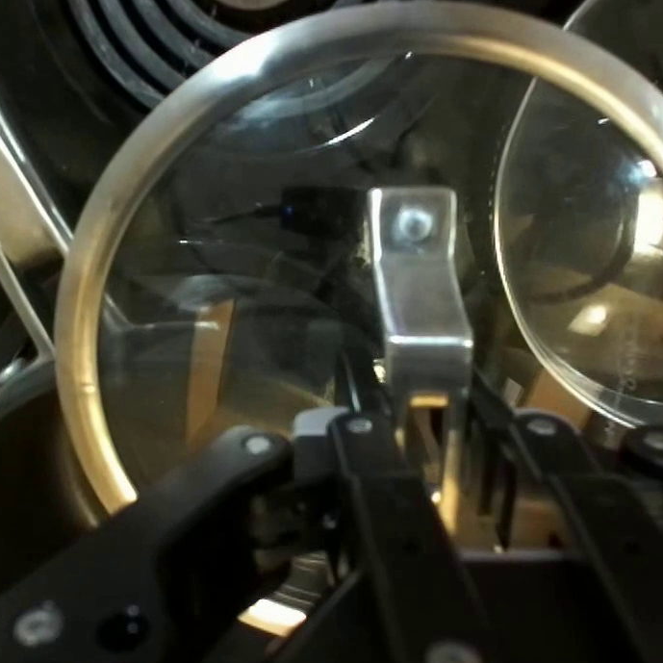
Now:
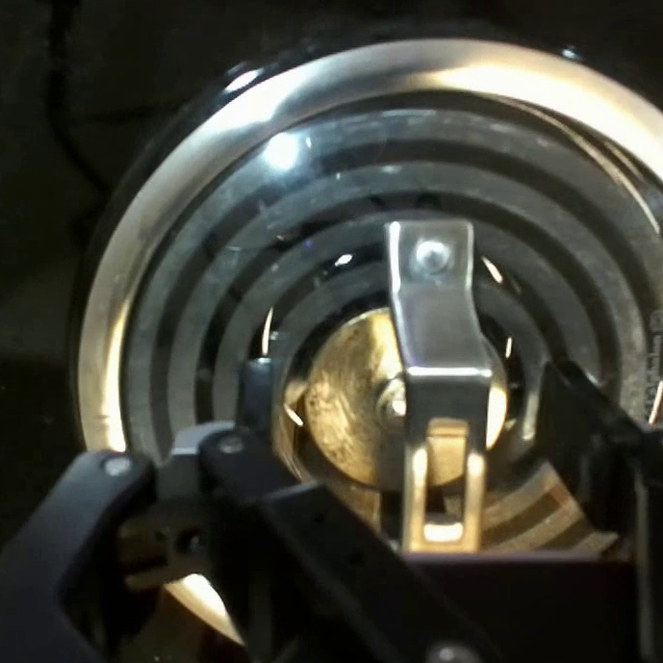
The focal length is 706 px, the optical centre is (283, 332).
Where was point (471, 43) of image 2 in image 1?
out of view
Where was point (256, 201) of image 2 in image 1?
out of view
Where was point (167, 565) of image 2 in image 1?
on the gripper
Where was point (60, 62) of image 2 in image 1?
out of view
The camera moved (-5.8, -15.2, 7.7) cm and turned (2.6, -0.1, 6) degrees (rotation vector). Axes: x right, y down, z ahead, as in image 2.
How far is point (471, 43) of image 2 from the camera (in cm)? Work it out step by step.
In image 1: out of view, so can't triangulate
Depth by eye ~ 15.8 cm
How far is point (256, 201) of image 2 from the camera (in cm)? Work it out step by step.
In image 1: out of view, so can't triangulate
Depth by eye ~ 17.2 cm
